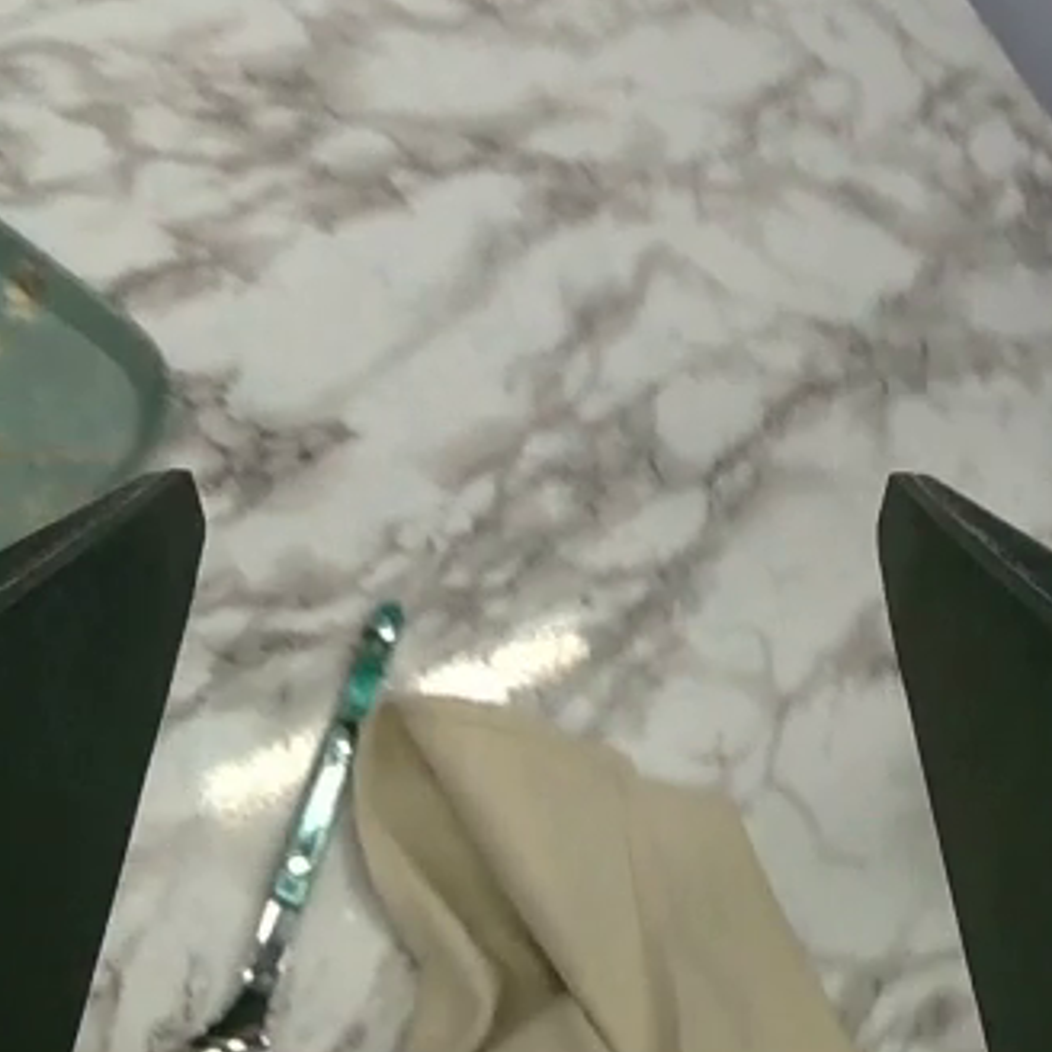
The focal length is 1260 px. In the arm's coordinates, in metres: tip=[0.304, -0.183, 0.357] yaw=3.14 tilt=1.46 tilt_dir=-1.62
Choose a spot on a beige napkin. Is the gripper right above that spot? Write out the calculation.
Beige napkin: pixel (585, 915)
Where the gripper would land: (166, 918)
Offset right in the image ≈ 0.140 m
Offset up in the image ≈ 0.006 m
Image right, in the arm's axes = (cos(yaw), sin(yaw)) = (cos(3.14), sin(3.14)) = (-1.000, 0.002)
Image up, in the arm's axes = (-sin(yaw), cos(yaw)) = (-0.002, -1.000)
Move = offset right × image right + offset up × image up = 0.140 × (-1.000, 0.002) + 0.006 × (-0.002, -1.000) = (-0.140, -0.006) m
Target = tip + move = (0.304, -0.183) + (-0.140, -0.006) = (0.164, -0.189) m
Distance to move = √((-0.140)² + (-0.006)²) = 0.140 m
Lined up (within 0.02 m)? 0.140 ≥ 0.02, so no
